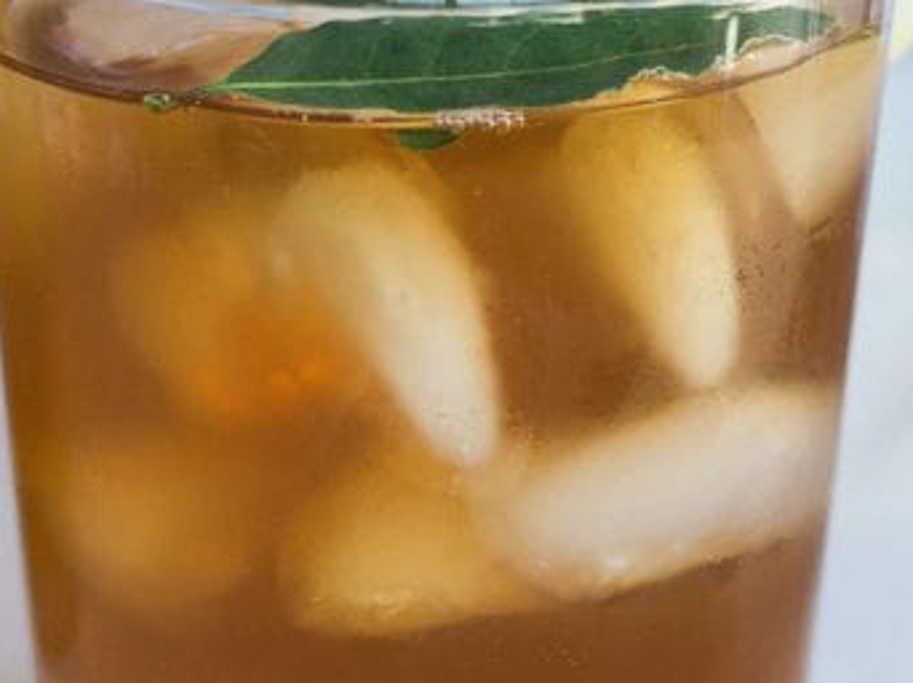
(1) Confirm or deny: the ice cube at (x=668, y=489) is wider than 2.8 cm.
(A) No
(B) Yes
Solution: (A) No
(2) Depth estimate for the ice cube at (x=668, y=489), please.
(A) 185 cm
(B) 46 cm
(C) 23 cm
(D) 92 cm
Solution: (B) 46 cm
